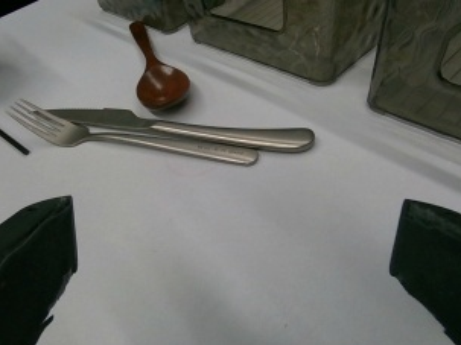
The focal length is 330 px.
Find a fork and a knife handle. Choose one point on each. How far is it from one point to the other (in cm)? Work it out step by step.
Fork: pixel (52, 128), depth ≈ 26.6 cm
Knife handle: pixel (288, 140), depth ≈ 20.0 cm
Gap across the image ≈ 17.3 cm
Depth gap = 26.6 - 20.0 = 6.6 cm
Distance = √(gap across the image² + depth gap²) = √(17.3² + 6.6²) = 18.5 cm
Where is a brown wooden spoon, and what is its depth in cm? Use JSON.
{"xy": [165, 82], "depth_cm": 24.3}
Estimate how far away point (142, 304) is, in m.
0.157
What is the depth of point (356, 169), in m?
0.181
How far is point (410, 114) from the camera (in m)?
0.191
